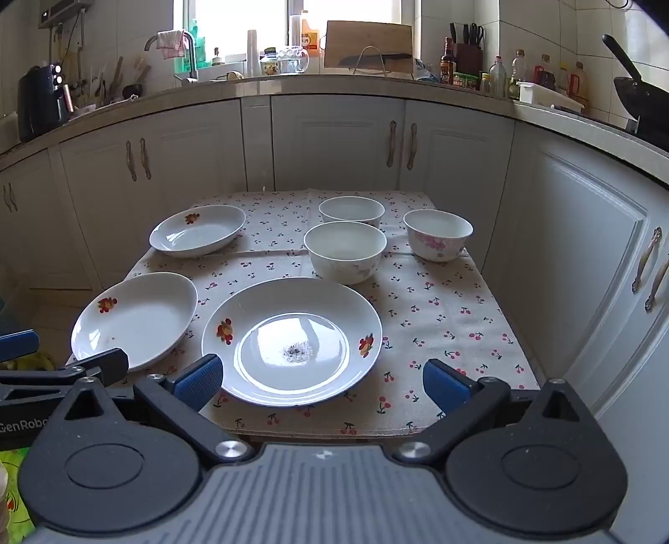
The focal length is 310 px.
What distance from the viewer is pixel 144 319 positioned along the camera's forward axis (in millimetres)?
357

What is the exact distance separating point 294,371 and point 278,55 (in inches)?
34.71

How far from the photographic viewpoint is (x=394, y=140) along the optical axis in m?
0.816

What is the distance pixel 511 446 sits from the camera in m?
0.050

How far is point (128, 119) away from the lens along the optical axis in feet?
2.401

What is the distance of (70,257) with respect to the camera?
1032mm

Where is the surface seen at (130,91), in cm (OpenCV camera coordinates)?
(-88.6, -89.0, 100.7)

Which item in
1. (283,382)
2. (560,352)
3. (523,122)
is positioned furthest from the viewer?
(523,122)

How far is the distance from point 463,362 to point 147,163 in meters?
1.017

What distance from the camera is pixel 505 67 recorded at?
804 millimetres

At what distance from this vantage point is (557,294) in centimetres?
64.8

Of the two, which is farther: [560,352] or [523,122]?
[523,122]

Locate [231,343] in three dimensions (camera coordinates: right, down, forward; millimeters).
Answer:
(-99, 61, 319)

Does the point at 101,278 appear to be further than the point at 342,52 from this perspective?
Yes

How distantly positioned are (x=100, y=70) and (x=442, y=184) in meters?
1.601

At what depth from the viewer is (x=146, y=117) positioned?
742 mm

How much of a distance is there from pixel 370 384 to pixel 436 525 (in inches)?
10.01

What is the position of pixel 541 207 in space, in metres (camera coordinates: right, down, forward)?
(0.606, -0.220, 0.695)

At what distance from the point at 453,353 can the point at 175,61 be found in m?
1.512

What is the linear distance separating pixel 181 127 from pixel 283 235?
580 millimetres

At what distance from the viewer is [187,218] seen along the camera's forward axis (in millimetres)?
568

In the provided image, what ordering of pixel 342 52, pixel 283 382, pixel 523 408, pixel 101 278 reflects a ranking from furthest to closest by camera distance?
1. pixel 101 278
2. pixel 342 52
3. pixel 283 382
4. pixel 523 408

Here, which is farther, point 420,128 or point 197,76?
point 197,76
